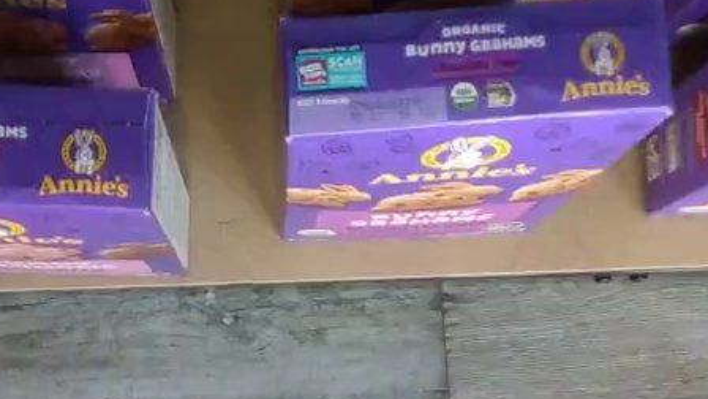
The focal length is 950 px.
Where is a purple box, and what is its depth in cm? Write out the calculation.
Pixel: (440, 122)
Edge pixels: (288, 131), (670, 108)
Size in pixels = √((670 − 288)² + (131 − 108)²) = 383 px
Actual size ≈ 13.6 cm
Distance = focal length × actual size / size in pixels = 950 × 13.6 / 383 = 33.7 cm
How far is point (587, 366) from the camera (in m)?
0.600
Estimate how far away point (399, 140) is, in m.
0.351
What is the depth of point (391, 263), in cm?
54.1
